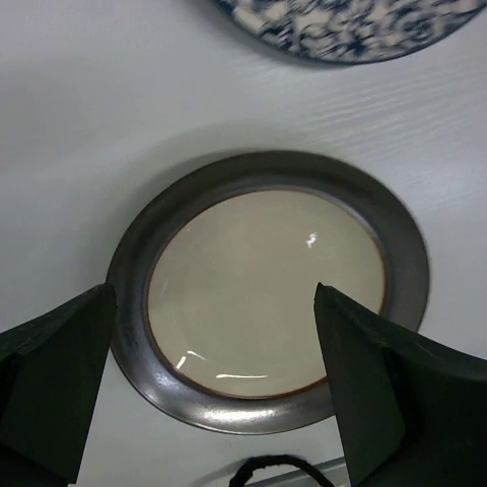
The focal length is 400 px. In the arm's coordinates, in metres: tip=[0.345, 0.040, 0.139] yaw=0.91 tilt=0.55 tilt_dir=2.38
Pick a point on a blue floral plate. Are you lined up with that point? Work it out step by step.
Blue floral plate: at (332, 30)
Where the gripper would land: (209, 218)
Gap right in the image: about 0.071 m
Gap up in the image: about 0.106 m
Image right, in the arm's axes = (cos(yaw), sin(yaw)) = (cos(0.91), sin(0.91)) = (0.614, 0.790)
Image up, in the arm's axes = (-sin(yaw), cos(yaw)) = (-0.790, 0.614)
Move = gap right * image right + gap up * image up = 0.071 * (0.614, 0.790) + 0.106 * (-0.790, 0.614) = (-0.040, 0.121) m
Target = tip + move = (0.345, 0.040) + (-0.040, 0.121) = (0.305, 0.161) m
Distance to move = sqrt((-0.040)^2 + 0.121^2) = 0.127 m
Lined up (within 0.02 m)? 0.127 >= 0.02, so no
